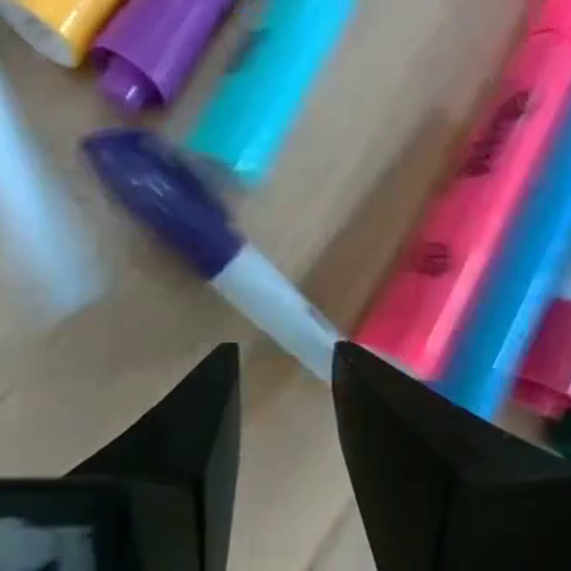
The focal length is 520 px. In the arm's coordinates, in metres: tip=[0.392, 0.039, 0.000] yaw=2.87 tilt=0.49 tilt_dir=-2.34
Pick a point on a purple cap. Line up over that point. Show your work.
Purple cap: pixel (216, 260)
Going straight down, the gripper lands at: (281, 369)
Offset right in the image: about -0.018 m
Offset up in the image: about 0.023 m
Image right, in the arm's axes = (cos(yaw), sin(yaw)) = (cos(2.87), sin(2.87)) = (-0.963, 0.268)
Image up, in the arm's axes = (-sin(yaw), cos(yaw)) = (-0.268, -0.963)
Move = offset right * image right + offset up * image up = -0.018 * (-0.963, 0.268) + 0.023 * (-0.268, -0.963) = (0.011, -0.027) m
Target = tip + move = (0.392, 0.039) + (0.011, -0.027) = (0.403, 0.012) m
Length of the move = sqrt(0.011^2 + (-0.027)^2) = 0.029 m
Lined up before moving (within 0.02 m)? 0.029 >= 0.02, so no
